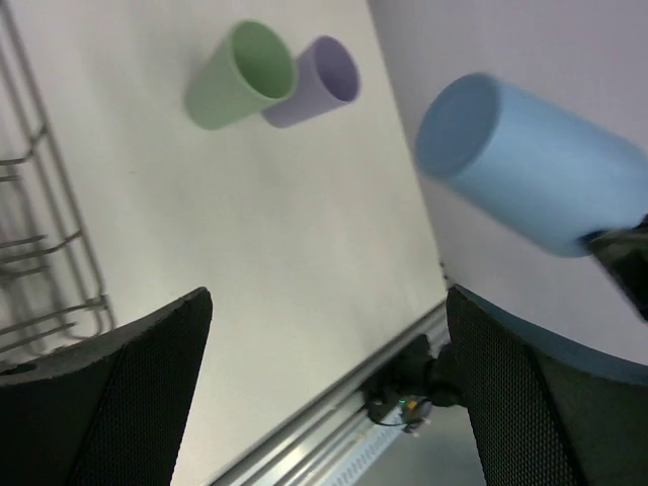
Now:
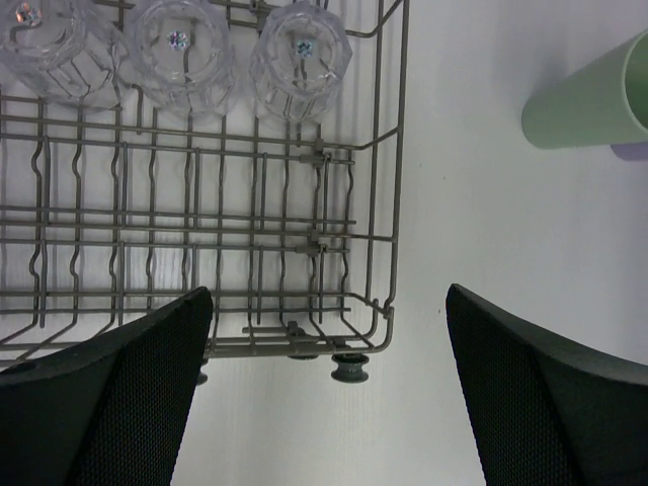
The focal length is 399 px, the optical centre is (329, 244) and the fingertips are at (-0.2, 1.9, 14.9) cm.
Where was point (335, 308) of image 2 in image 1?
[57, 328]
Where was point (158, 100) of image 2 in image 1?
out of view
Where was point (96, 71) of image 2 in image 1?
out of view
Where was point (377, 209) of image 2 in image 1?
[66, 216]
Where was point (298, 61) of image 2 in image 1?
out of view
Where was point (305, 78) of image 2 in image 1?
out of view
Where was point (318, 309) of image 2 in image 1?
[34, 337]
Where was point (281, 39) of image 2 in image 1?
out of view
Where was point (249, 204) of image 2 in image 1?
out of view
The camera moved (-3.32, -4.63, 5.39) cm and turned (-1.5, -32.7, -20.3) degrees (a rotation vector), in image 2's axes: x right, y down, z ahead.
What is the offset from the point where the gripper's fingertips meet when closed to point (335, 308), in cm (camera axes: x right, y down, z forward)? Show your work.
Match in image 1: (57, 328)
Lens distortion: small
Without the rotation = (57, 328) rotated by (1.5, 32.7, 20.3) degrees = (307, 258)
Parallax in y = 258 - 308 = -50 px
Pixels from centre = 258 - 244 = 14 px
Depth = (focal length * move down - pixels from centre * move ahead) / parallax = (399 * (-4.63) - 14 * 5.39) / (-50) = (-1847.37 - 75.46) / (-50) = -1922.83 / (-50) = 38.5 cm
Right of the camera = (x - centre x) * depth / focal length = (335 - 329) * 38.5 / 399 = 0.6 cm
Down from the camera = (y - centre y) * depth / focal length = (308 - 244) * 38.5 / 399 = 6.2 cm
Offset = (right, down, depth) - fingertips = (0.6, 6.2, 38.5) - (-0.2, 1.9, 14.9) = (0.8, 4.3, 23.6) cm
Is that point where the fingertips would close? no
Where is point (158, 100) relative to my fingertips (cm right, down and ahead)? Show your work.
Match in image 1: out of view, so can't triangulate
Depth by eye ≈ 30.2 cm
Right of the camera ≈ -13.1 cm
Down from the camera ≈ -11.0 cm
Offset = (right, down, depth) - fingertips = (-13.1, -11.0, 30.2) - (-0.2, 1.9, 14.9) = (-12.9, -12.9, 15.3) cm
Is that point where the fingertips would close? no
